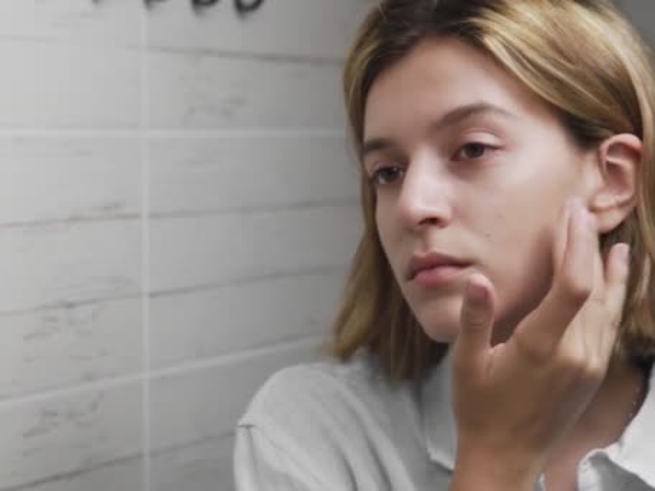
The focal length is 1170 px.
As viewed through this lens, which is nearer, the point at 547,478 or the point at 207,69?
the point at 547,478

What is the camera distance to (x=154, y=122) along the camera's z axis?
1288 millimetres

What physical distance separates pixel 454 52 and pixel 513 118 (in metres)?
0.08

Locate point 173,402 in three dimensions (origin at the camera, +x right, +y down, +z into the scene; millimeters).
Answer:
(-177, 180, 1344)

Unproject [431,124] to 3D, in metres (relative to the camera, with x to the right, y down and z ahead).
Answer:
(0.09, -0.10, 0.99)

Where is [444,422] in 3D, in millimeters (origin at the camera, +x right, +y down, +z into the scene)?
(114, 172, 1132)

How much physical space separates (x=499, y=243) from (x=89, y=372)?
49 cm

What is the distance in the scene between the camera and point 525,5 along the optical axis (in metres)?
1.03

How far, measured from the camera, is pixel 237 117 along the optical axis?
4.57ft

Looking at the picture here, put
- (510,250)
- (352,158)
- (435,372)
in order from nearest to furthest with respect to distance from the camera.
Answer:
(510,250) → (435,372) → (352,158)

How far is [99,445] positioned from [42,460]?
8 centimetres

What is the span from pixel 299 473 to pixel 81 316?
31cm

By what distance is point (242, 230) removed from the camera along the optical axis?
1414 mm

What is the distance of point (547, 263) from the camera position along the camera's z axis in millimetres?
1004

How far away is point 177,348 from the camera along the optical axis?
1.34 m

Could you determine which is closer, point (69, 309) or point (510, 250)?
point (510, 250)

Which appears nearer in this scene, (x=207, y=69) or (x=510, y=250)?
(x=510, y=250)

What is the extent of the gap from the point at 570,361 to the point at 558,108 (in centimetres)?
23

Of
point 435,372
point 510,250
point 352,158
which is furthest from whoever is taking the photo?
point 352,158

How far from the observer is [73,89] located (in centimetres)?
119

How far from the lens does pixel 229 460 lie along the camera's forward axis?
145 centimetres

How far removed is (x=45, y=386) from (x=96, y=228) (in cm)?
17

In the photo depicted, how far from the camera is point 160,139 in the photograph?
130 centimetres
